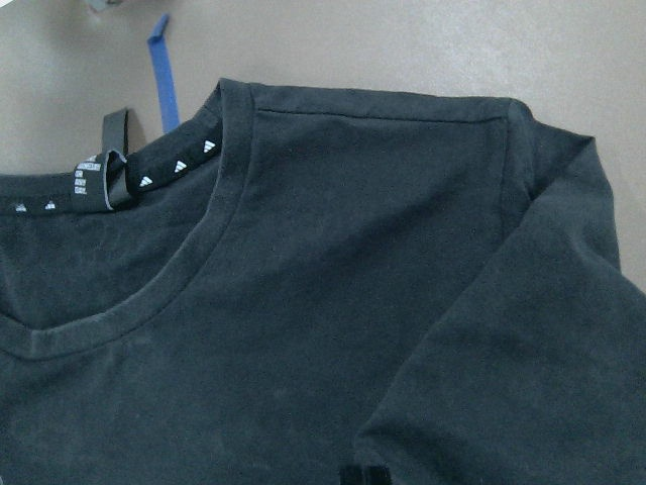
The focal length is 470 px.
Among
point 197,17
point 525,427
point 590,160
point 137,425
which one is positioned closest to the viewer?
point 525,427

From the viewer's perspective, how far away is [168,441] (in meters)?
0.23

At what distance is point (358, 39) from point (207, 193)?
11.3cm

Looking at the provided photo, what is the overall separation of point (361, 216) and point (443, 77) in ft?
0.27

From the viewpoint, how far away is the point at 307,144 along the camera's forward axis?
9.27 inches

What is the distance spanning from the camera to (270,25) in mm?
257

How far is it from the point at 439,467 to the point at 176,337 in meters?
0.14

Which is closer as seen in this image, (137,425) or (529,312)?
(529,312)

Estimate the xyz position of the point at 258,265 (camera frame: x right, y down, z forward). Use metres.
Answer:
(-0.032, 0.012, 0.230)

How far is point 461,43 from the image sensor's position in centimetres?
23.5

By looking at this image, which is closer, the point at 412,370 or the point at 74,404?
the point at 412,370

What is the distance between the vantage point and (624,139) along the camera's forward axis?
8.41 inches

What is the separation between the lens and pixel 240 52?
25.7 centimetres

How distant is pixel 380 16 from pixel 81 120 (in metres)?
0.18

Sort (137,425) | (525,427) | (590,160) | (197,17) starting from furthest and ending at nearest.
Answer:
(197,17) > (137,425) > (590,160) > (525,427)

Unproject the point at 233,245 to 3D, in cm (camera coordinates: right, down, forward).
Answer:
(-4.5, 0.2, 23.4)

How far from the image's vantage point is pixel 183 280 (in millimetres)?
235

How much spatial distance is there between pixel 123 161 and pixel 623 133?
0.24m

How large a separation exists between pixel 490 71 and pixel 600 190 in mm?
78

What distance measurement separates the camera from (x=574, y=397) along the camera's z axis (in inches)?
7.33

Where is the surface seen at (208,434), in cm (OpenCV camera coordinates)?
(-5.5, 9.2, 22.2)

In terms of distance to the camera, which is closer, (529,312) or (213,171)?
(529,312)

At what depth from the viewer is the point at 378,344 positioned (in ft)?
0.70
